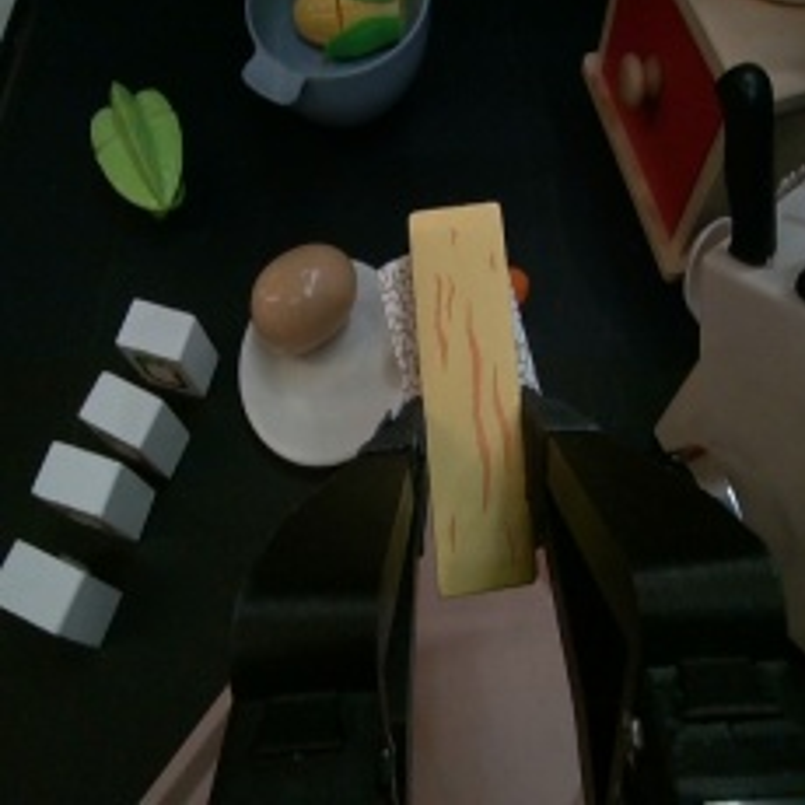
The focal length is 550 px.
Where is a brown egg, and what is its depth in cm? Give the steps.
Pixel: (306, 292)
Edge pixels: (250, 301), (351, 301)
Size in pixels = 351 - 250 = 101 px
True size ≈ 5.2 cm
Depth = focal length × true size / size in pixels = 550 × 5.2 / 101 = 28.3 cm
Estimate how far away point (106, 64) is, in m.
0.41
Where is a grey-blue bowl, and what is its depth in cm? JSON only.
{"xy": [344, 19], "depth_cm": 38.0}
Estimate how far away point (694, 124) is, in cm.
30.6
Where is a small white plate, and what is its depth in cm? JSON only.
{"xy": [281, 411], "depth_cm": 29.4}
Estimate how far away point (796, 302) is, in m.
0.20
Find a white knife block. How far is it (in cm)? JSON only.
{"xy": [803, 404], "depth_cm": 20.8}
